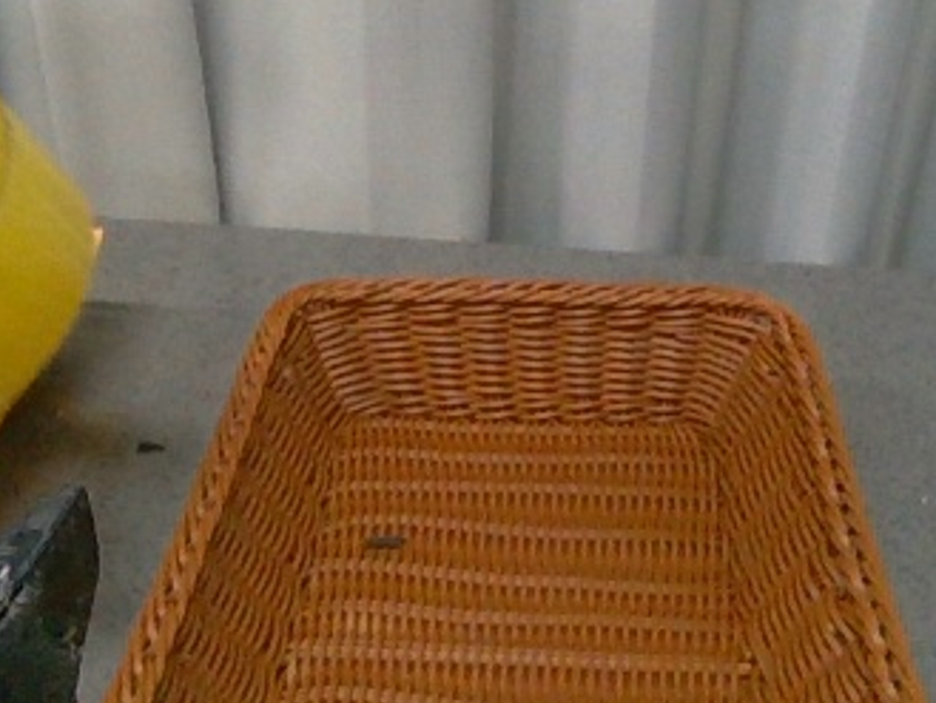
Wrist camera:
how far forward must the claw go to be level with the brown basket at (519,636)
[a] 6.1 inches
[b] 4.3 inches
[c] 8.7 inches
c
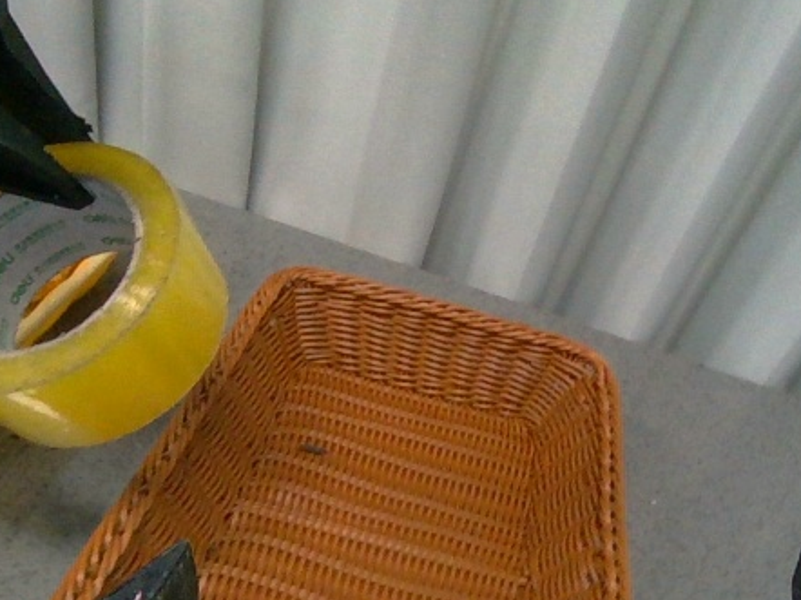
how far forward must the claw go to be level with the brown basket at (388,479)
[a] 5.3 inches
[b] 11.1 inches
b
